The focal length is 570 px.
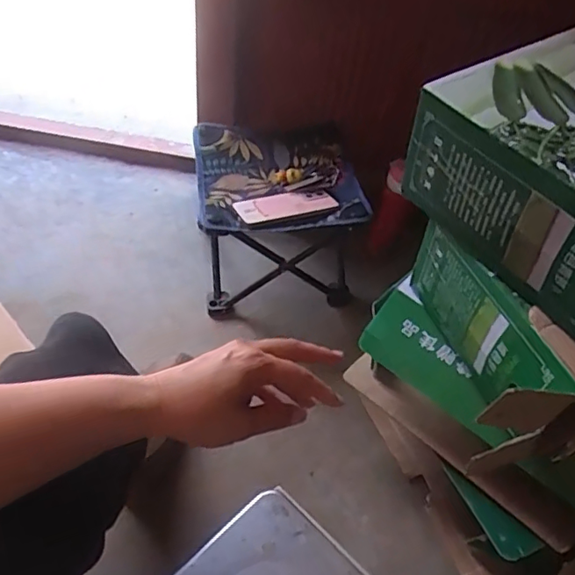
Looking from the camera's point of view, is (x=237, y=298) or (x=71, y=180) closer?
(x=237, y=298)

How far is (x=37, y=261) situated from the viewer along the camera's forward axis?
1.06m

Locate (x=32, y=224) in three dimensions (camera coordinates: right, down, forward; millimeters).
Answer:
(-488, -121, 1079)

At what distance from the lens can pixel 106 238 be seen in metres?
1.12

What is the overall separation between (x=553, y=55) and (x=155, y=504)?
28.66 inches

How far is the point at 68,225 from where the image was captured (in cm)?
109.8

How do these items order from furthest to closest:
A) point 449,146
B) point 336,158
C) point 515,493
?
point 336,158
point 515,493
point 449,146

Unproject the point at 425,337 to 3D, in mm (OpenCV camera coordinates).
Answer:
(176, 64, 726)

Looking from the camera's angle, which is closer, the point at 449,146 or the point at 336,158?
the point at 449,146

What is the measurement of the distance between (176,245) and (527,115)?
2.440 feet

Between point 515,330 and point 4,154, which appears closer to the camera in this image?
point 515,330

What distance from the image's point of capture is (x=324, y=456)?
0.86 m

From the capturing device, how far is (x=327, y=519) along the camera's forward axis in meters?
0.81

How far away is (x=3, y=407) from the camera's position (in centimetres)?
32.3

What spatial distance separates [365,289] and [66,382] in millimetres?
781

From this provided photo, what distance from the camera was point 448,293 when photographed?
66.0 centimetres

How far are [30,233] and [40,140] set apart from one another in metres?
0.27

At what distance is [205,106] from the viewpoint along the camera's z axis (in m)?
1.24

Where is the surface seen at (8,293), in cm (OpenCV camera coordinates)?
(-51.9, 1.1, 104.9)

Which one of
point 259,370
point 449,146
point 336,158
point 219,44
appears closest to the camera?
point 259,370

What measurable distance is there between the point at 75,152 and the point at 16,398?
0.99 metres

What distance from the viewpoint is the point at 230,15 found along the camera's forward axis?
41.44 inches

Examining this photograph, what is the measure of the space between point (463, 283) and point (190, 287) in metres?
0.57
